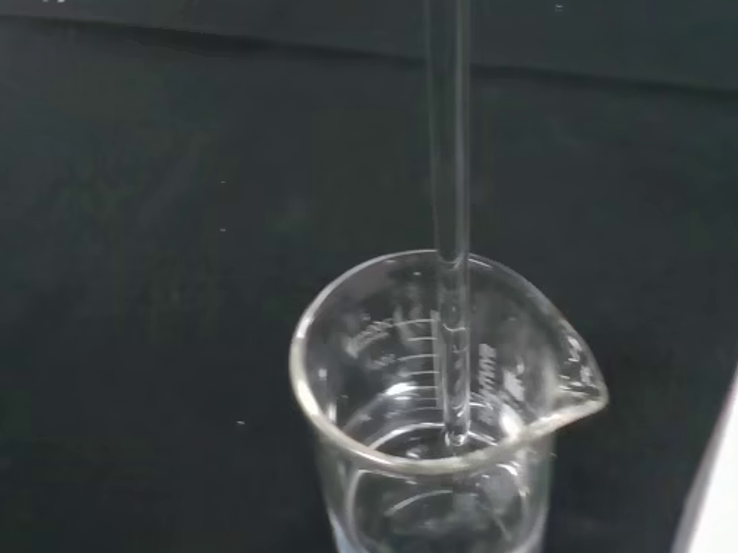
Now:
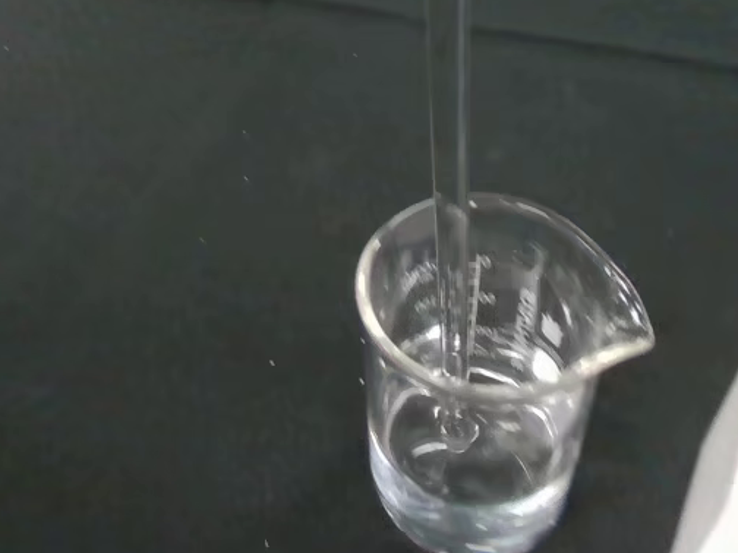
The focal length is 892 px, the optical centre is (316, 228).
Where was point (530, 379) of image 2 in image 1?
[501, 439]
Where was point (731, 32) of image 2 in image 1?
[724, 60]
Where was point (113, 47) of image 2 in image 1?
[95, 103]
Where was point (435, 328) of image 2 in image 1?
[398, 384]
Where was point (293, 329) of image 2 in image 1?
[263, 389]
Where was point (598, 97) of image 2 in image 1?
[584, 133]
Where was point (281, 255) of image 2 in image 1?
[254, 310]
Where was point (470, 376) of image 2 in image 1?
[440, 437]
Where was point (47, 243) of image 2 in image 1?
[18, 306]
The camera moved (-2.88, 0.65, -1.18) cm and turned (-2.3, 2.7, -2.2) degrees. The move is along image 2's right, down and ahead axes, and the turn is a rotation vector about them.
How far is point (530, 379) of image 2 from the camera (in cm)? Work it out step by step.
Match in image 1: (501, 439)
Lens distortion: small
Corrected for the turn = (501, 439) rotated by (2.3, -2.7, 2.2) degrees = (449, 406)
Disparity in x = 449 - 530 = -81 px
Pixels from centre = 449 - 316 = 133 px
Depth = (focal length * move right - pixels from centre * move ahead) / disparity = (892 * (-2.88) - 133 * (-1.18)) / (-81) = (-2568.96 - (-156.94)) / (-81) = -2412.02 / (-81) = 29.8 cm
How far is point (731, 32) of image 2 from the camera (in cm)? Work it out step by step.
Match in image 1: (724, 60)
Lens distortion: small
Corrected for the turn = (724, 60) rotated by (2.3, -2.7, 2.2) degrees = (684, 41)
Disparity in x = 684 - 731 = -47 px
Pixels from centre = 684 - 316 = 368 px
Depth = (focal length * move right - pixels from centre * move ahead) / disparity = (892 * (-2.88) - 368 * (-1.18)) / (-47) = (-2568.96 - (-434.24)) / (-47) = -2134.72 / (-47) = 45.4 cm
